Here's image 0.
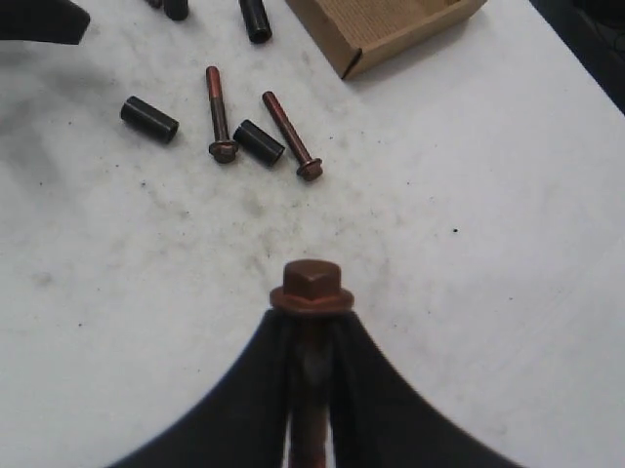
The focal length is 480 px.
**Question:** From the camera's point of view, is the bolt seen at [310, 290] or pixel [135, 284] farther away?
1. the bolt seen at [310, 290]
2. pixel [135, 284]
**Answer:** 2

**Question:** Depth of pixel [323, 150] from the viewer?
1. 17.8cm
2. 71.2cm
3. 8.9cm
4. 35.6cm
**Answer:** 4

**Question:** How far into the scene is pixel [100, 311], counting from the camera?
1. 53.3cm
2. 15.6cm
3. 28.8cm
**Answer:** 3

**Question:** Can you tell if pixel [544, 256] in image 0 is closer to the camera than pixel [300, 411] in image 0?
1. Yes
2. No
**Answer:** 2

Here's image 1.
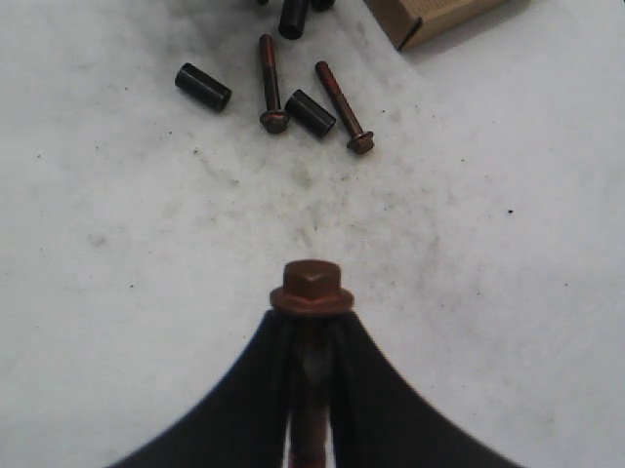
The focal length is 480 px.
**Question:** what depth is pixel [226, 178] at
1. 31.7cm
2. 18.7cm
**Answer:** 1

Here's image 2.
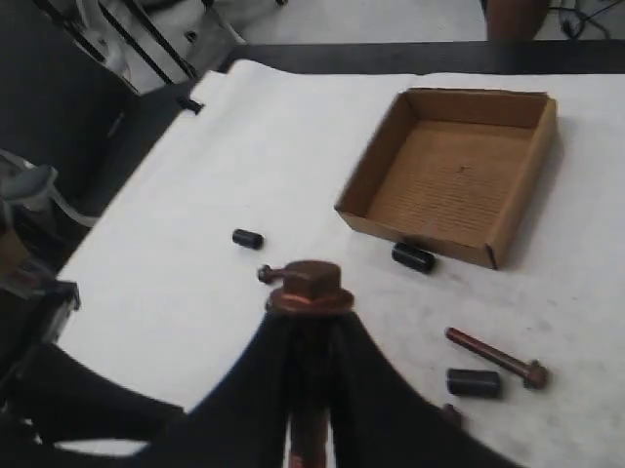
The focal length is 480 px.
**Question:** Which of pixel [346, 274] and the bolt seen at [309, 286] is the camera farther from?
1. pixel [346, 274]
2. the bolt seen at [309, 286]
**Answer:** 1

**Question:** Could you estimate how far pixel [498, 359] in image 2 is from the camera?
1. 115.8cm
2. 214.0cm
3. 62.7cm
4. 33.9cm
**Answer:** 4

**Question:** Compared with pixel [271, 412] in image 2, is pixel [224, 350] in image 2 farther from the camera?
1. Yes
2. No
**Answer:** 1

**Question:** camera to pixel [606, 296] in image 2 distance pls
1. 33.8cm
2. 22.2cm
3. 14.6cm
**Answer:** 1

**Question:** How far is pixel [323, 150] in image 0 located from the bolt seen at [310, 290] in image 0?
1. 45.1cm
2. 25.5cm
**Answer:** 2

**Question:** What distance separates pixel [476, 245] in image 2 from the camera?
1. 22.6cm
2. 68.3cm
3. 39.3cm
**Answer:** 3

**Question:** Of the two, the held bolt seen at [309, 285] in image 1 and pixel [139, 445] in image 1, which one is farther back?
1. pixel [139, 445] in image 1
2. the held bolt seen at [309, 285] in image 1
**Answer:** 1

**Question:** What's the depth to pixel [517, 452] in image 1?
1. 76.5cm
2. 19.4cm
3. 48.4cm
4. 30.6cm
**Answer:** 4

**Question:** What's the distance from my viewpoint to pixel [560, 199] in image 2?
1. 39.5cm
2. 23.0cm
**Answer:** 1

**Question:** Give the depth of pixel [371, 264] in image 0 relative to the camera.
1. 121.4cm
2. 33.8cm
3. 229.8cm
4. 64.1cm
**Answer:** 2

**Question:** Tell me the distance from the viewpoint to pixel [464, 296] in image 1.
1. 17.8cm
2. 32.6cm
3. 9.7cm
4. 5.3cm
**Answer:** 2

